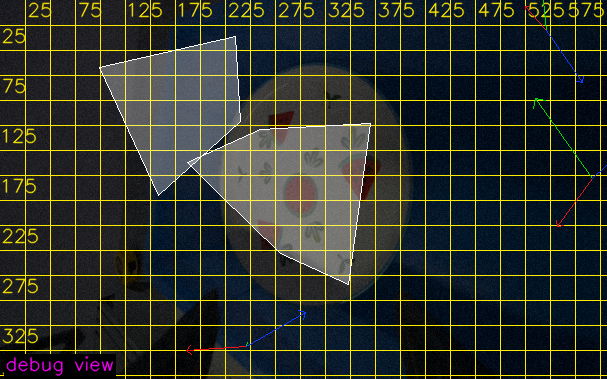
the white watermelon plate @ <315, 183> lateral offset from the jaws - 0.4 in to the right
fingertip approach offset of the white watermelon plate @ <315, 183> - 4.3 in
